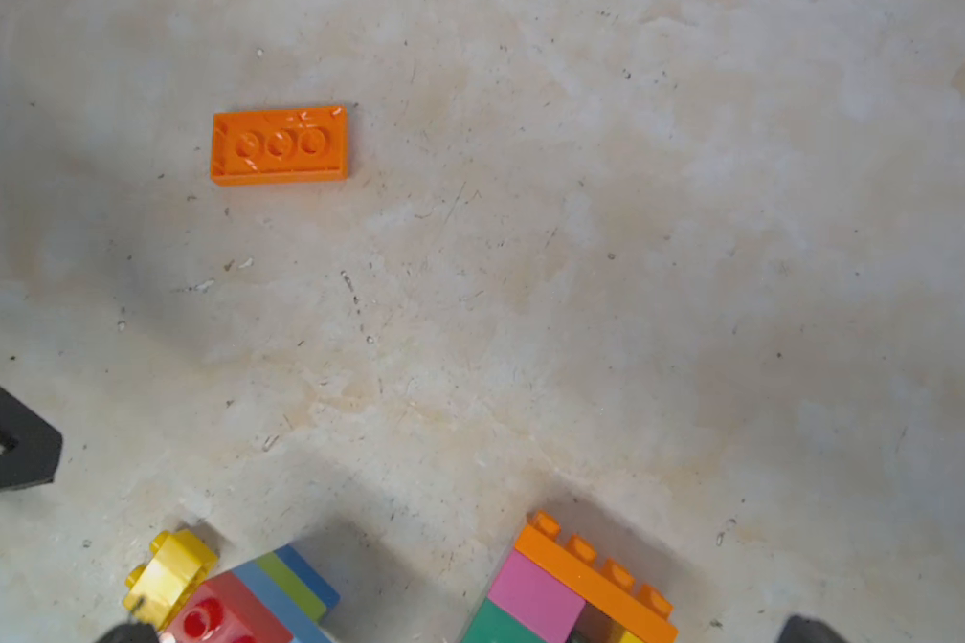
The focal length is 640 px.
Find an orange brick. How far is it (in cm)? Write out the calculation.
Location: (264, 144)
Edge pixels: (211, 149), (348, 142)
Size in pixels = sqrt((348 - 211)^2 + (149 - 142)^2) = 137 px
True size ≈ 6.5 cm
Distance = focal length * true size / size in pixels = 640 * 6.5 / 137 = 30.4 cm
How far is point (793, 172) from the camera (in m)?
0.287
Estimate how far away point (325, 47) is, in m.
0.322
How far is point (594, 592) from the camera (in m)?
0.229
